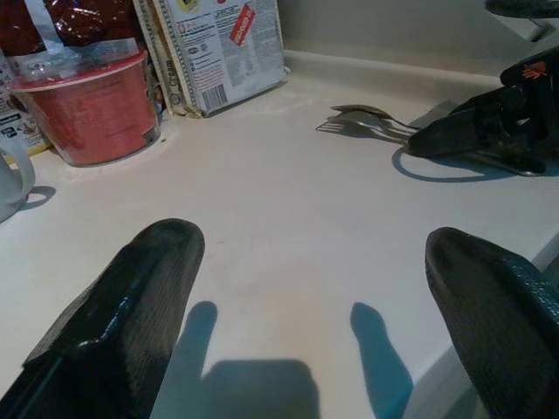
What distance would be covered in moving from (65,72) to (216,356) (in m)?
0.38

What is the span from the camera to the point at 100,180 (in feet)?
1.07

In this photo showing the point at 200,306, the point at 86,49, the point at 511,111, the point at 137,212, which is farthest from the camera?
the point at 86,49

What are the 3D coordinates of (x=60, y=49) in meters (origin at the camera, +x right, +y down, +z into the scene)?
(-0.240, -0.172, 0.380)

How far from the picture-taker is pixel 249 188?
275mm

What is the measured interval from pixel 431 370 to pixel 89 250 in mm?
219

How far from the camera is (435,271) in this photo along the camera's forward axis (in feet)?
0.31

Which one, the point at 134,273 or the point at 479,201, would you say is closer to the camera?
the point at 134,273

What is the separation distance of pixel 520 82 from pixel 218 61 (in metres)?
0.29

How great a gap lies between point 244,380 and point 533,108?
0.734 ft

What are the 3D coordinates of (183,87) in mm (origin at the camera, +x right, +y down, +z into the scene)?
(-111, -135, 396)

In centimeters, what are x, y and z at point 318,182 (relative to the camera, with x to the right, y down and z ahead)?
(2.6, -2.0, 26.7)

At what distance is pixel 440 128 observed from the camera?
10.03 inches

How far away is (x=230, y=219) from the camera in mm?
244

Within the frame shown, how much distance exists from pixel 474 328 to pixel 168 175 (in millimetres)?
285

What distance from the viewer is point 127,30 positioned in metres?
0.39

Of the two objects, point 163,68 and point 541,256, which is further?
point 163,68

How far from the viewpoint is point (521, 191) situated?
0.734 ft

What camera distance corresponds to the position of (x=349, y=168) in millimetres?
277

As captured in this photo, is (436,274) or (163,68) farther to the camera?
(163,68)

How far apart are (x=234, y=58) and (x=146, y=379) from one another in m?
0.39

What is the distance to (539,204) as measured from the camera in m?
0.21

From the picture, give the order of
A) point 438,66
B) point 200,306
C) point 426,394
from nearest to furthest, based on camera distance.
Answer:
point 426,394 < point 200,306 < point 438,66
